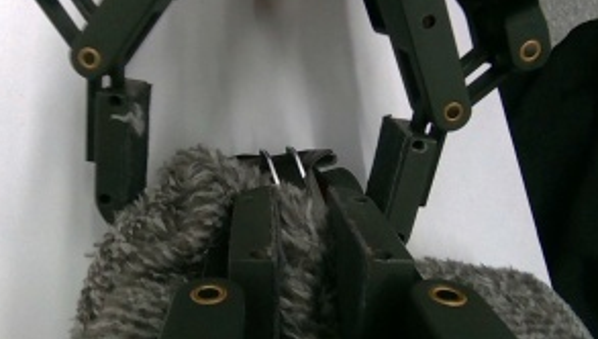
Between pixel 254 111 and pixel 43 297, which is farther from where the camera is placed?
pixel 254 111

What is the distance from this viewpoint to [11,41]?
0.517 ft

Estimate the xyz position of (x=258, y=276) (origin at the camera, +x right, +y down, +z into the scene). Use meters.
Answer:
(-0.006, 0.016, 0.067)

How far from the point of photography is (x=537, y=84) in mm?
312

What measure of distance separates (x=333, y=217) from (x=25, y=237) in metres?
0.108

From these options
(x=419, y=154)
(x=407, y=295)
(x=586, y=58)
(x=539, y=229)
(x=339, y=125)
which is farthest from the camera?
(x=586, y=58)

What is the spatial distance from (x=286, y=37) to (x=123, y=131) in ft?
0.291

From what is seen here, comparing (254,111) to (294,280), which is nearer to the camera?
(294,280)

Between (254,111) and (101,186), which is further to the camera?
(254,111)

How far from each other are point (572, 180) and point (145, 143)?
0.248 meters

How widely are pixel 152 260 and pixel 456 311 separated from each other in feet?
0.165

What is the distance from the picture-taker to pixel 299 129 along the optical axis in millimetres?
166

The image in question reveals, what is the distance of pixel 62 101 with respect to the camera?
154mm

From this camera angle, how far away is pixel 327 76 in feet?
0.575

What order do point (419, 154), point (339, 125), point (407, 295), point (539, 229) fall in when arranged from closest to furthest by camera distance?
point (407, 295) → point (419, 154) → point (339, 125) → point (539, 229)

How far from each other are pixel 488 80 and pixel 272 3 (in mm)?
98

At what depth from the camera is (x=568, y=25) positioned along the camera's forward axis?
3.663 feet

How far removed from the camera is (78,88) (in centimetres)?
15.6

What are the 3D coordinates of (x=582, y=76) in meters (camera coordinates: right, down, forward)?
(0.191, -0.062, 0.320)

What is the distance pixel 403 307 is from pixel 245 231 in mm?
28

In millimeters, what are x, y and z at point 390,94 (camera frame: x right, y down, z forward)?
(35, -29, 178)

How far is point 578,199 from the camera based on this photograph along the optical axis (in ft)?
0.838

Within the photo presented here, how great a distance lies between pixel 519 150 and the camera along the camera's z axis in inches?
11.09
